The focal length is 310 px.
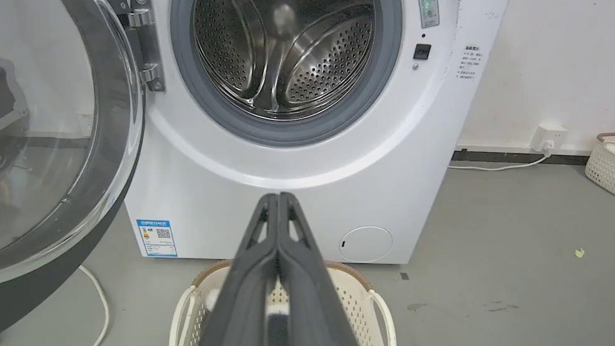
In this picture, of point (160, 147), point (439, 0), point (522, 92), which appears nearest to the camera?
point (439, 0)

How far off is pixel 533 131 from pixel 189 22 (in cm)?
124.2

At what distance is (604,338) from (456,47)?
67.5 centimetres

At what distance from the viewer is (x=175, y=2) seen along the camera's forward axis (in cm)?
42.0

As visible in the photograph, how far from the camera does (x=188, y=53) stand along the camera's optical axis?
0.456 metres

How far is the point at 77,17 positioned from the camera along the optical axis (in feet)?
0.882

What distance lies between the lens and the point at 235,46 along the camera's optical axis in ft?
2.576

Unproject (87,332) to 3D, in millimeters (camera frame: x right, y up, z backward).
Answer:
(-417, -304, -530)

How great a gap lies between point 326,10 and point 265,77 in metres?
0.225

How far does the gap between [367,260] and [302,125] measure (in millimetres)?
355

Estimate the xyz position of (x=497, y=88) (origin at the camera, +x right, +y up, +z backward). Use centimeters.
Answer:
(63.7, 28.4, -106.8)

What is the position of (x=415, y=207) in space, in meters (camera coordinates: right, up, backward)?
(0.213, -0.070, -0.617)

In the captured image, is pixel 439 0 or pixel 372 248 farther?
pixel 372 248

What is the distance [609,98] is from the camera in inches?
43.77

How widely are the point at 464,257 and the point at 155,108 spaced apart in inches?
30.82

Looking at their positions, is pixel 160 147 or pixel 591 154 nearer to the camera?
pixel 160 147

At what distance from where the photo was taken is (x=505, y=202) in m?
1.009

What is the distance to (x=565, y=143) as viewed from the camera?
3.940 feet

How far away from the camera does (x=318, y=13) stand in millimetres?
763

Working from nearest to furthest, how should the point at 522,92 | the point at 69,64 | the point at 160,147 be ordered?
the point at 69,64 → the point at 160,147 → the point at 522,92

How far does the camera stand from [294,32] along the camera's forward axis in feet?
2.568

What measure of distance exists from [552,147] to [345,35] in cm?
91.2

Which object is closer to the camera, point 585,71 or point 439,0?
point 439,0
